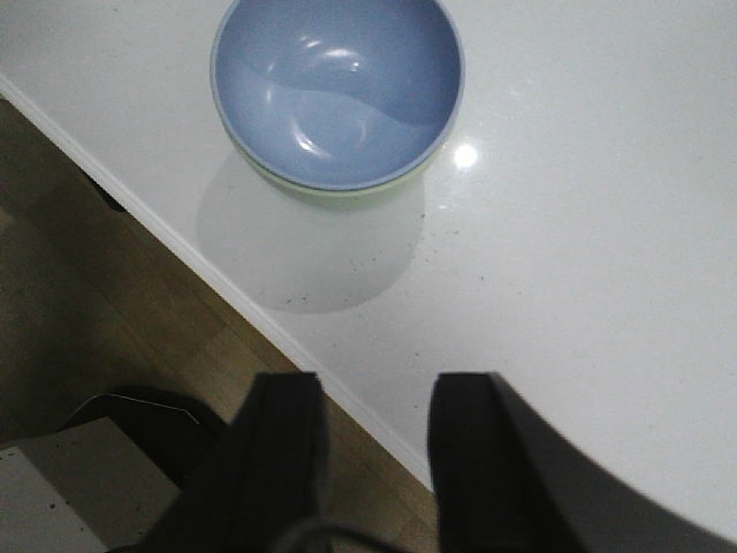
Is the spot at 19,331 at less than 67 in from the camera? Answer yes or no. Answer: yes
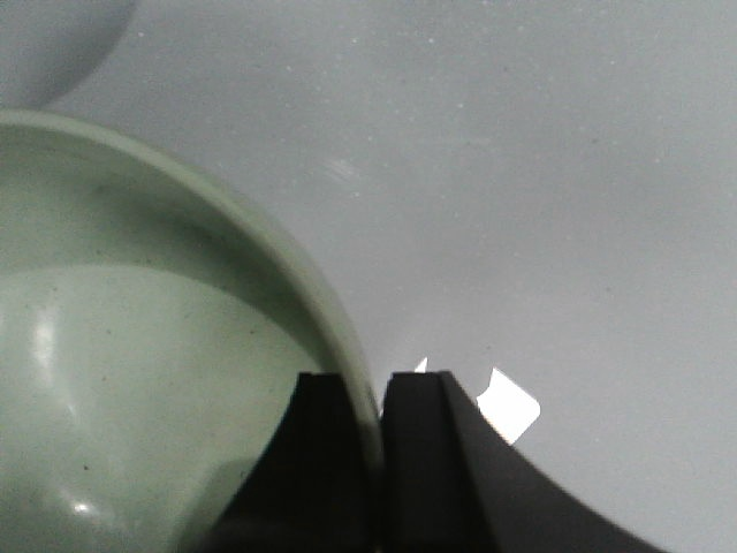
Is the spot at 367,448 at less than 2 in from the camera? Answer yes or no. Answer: no
